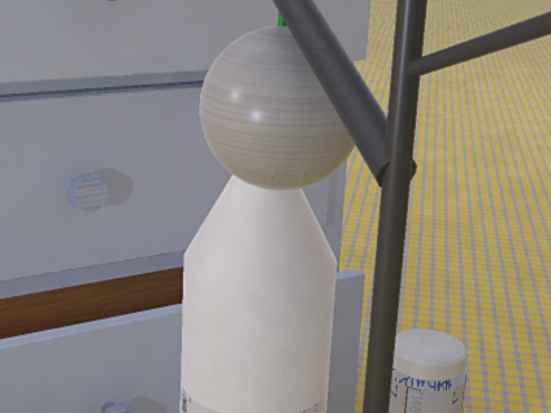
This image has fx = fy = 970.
Q: what is the distance from camera to the bottle seen at <256, 338> minus the distance to the ball seen at <270, 114>
Answer in a sentence.
A: The difference in camera distance, the bottle seen at <256, 338> minus the ball seen at <270, 114>, is 16.7 cm.
Q: what is the distance from camera to the surface at <338, 227> minus the distance to the jar seen at <425, 409>
Answer in a sentence.
A: The difference in camera distance, the surface at <338, 227> minus the jar seen at <425, 409>, is 14.1 cm.
Q: what is the distance from camera to the surface at <163, 390> minus the distance to the surface at <274, 231>
Answer in a sentence.
A: The difference in camera distance, the surface at <163, 390> minus the surface at <274, 231>, is 18.0 cm.
Q: what is the distance from camera to the surface at <549, 334> minus the distance to the surface at <413, 408>
Answer in a sentence.
A: The difference in camera distance, the surface at <549, 334> minus the surface at <413, 408>, is 32.7 cm.
Q: Estimate how far the bottle seen at <256, 338> lies from the surface at <338, 227> in the physical scene. Answer in a sentence.
A: The distance of the surface at <338, 227> from the bottle seen at <256, 338> is about 32.1 cm.
